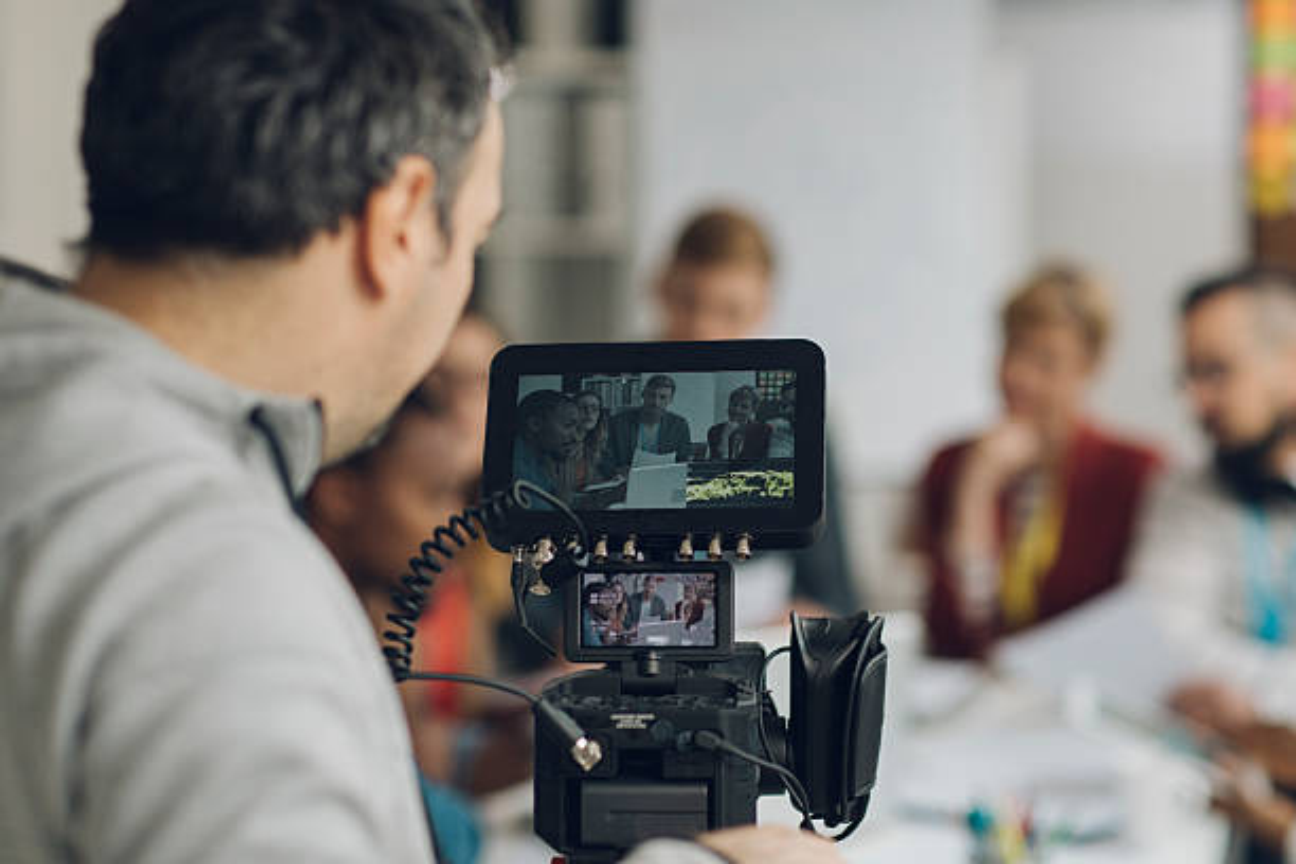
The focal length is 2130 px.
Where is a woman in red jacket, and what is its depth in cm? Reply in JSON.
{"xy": [1030, 481], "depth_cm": 348.3}
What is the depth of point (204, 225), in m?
1.505
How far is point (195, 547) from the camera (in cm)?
140.7
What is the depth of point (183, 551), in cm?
140.5
